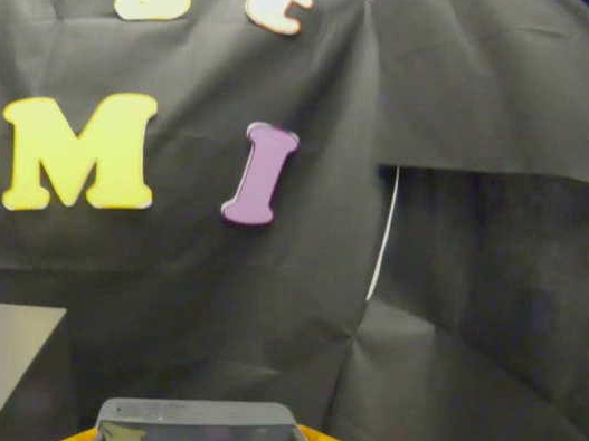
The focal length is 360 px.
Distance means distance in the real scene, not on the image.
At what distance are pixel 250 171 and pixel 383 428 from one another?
0.774 metres

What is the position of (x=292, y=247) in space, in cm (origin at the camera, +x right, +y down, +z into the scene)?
(-0.5, 7.6, 89.8)

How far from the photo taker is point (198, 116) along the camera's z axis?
74.2 cm

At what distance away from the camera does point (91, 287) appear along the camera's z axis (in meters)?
0.723

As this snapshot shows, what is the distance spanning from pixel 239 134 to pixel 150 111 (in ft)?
0.665

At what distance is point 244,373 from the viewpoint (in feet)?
3.034

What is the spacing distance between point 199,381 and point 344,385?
411mm

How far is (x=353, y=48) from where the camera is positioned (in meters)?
0.856

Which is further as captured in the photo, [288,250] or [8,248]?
[288,250]

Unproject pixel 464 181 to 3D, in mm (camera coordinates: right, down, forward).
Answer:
(389, -121, 749)

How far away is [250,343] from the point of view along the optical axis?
91.1 centimetres

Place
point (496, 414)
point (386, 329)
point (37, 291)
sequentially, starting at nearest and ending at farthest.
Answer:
point (496, 414), point (37, 291), point (386, 329)

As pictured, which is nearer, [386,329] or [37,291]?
[37,291]

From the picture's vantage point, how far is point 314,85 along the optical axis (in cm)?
82.0

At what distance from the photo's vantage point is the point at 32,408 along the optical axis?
27.4 centimetres

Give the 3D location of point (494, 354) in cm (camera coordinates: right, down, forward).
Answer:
(42.1, 26.4, 59.2)

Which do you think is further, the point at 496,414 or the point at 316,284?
the point at 316,284

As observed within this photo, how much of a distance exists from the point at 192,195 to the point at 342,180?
0.355m

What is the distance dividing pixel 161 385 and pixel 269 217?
0.605 metres

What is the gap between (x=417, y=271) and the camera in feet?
2.688

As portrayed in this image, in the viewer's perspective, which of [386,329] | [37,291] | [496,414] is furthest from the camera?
[386,329]

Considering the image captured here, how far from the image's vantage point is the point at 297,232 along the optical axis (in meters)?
0.889

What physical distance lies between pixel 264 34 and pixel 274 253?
0.630m
